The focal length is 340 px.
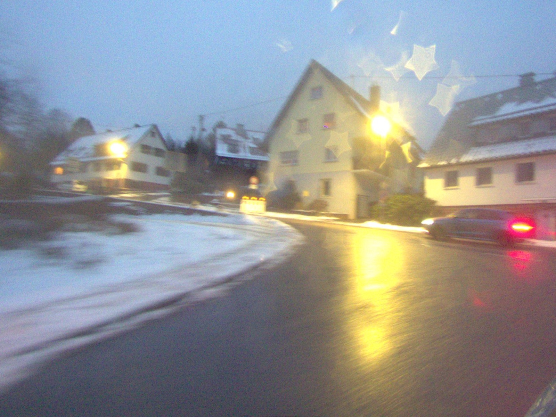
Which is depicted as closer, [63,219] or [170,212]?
[63,219]

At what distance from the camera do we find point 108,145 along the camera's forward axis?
172ft

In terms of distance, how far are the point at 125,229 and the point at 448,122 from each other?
23.1 metres

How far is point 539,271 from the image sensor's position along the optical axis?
23.7ft

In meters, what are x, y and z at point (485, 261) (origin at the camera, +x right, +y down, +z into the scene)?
(5.15, 1.27, 8.36)

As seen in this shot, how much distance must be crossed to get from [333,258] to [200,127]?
462 centimetres

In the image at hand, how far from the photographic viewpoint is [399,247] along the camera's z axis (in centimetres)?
1041

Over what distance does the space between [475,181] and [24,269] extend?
21.6 metres

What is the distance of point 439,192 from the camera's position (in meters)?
22.8

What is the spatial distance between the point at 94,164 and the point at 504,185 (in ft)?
175

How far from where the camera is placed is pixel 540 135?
1780 cm

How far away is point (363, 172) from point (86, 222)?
23.3 metres

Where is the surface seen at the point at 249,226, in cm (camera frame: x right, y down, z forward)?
(-112, 71, 1390)

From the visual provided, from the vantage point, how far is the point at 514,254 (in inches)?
387

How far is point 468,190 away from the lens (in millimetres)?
20417

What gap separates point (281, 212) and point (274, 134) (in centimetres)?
806

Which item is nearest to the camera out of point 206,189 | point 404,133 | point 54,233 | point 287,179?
point 54,233

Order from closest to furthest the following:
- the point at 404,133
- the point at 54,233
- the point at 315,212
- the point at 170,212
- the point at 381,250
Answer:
the point at 54,233
the point at 381,250
the point at 170,212
the point at 315,212
the point at 404,133

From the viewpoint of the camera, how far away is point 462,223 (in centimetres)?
1350

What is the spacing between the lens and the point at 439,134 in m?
23.9

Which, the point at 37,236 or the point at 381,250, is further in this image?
the point at 381,250

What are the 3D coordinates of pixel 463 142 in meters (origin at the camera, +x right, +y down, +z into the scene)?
(11.81, -4.07, 21.51)

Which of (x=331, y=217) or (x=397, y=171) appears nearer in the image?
(x=331, y=217)
